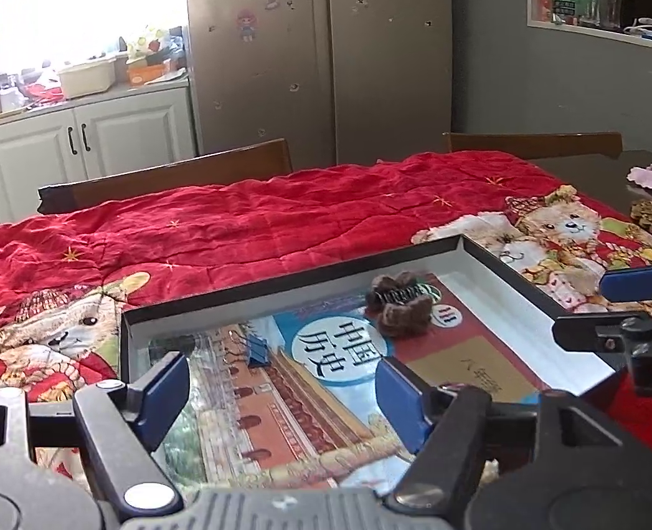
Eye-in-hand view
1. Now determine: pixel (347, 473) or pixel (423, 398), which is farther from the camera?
pixel (347, 473)
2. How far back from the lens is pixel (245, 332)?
0.369 m
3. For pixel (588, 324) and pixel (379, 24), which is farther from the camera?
pixel (379, 24)
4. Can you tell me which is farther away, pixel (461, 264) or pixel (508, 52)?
pixel (508, 52)
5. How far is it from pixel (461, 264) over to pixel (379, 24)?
1.248 m
